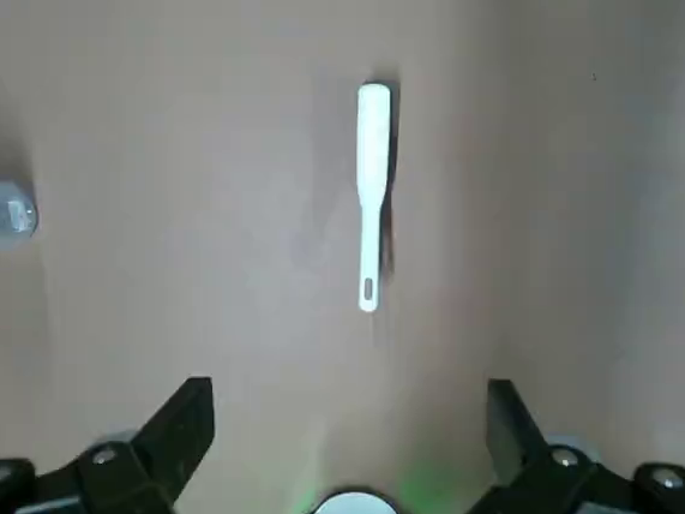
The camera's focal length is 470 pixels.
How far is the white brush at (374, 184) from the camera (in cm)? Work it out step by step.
Actual size ≈ 27.5 cm
Edge pixels: (374, 83), (374, 310)
Apparent size = 310 − 83 = 227 px
Depth = focal length × actual size ÷ apparent size = 470 × 27.5 ÷ 227 = 56.9 cm
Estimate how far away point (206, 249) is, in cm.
65.0
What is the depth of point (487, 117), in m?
0.61
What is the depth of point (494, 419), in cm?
13.5
